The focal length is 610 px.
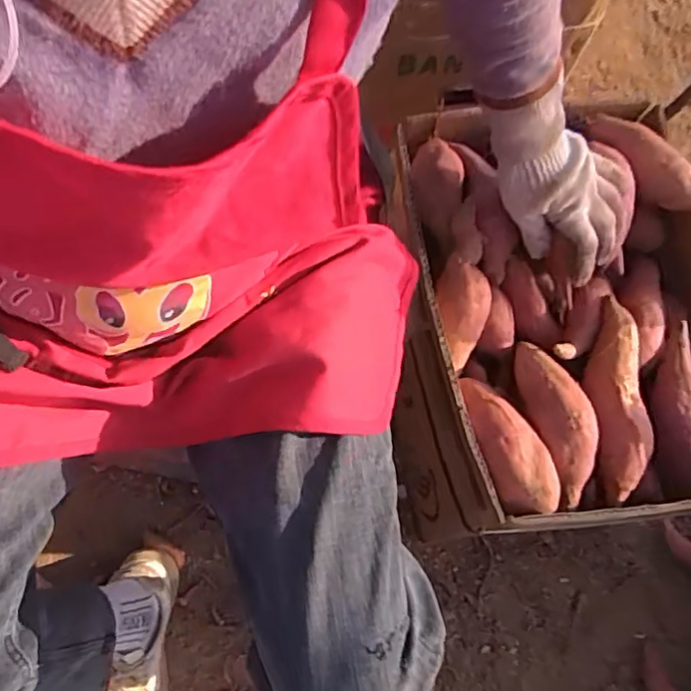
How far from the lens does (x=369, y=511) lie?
388 millimetres

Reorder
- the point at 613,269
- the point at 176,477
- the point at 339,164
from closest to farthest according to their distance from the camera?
the point at 339,164
the point at 613,269
the point at 176,477

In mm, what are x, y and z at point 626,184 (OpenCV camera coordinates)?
(264, -147, 659)

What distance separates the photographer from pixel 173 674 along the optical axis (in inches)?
27.52

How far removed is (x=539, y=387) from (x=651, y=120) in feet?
1.059

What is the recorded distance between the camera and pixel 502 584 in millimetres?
791

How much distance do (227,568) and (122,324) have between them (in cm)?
47.5

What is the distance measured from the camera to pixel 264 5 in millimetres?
222

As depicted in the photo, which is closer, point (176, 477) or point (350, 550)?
point (350, 550)

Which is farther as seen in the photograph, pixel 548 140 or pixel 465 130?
pixel 465 130

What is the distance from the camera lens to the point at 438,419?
63.4 centimetres

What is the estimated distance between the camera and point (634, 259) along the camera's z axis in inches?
28.14

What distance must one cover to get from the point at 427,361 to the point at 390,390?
194mm

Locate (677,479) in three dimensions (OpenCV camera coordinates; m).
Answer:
(0.321, 0.139, 0.641)

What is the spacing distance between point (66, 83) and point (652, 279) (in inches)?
25.27

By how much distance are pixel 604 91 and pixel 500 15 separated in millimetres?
692

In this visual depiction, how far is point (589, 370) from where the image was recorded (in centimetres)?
64.6

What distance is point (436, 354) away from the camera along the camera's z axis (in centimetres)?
61.7

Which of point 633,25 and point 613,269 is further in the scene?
point 633,25

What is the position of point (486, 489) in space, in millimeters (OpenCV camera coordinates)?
(123, 135, 563)

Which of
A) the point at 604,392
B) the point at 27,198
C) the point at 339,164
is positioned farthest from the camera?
the point at 604,392

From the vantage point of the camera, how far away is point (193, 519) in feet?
2.511

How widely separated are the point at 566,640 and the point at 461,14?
0.716 m
